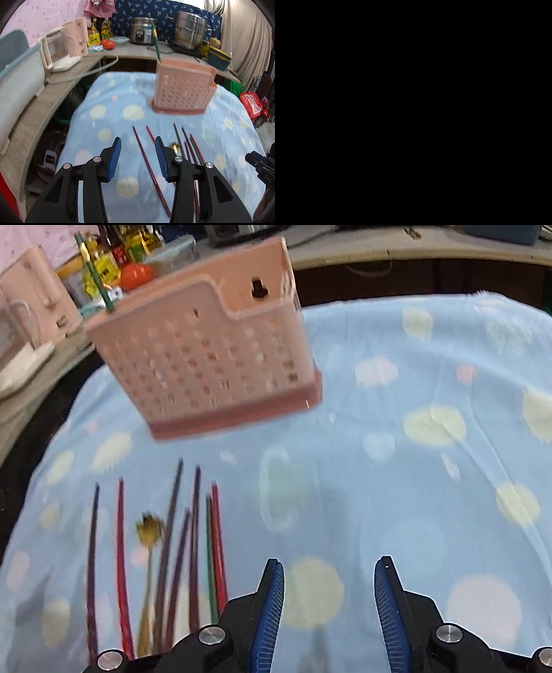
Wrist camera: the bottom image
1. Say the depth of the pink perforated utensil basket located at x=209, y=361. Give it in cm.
approximately 28cm
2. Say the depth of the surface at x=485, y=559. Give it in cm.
approximately 17cm
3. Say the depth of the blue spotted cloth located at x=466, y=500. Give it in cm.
approximately 20cm
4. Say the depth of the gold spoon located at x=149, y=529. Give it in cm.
approximately 27cm
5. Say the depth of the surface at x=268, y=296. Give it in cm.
approximately 30cm
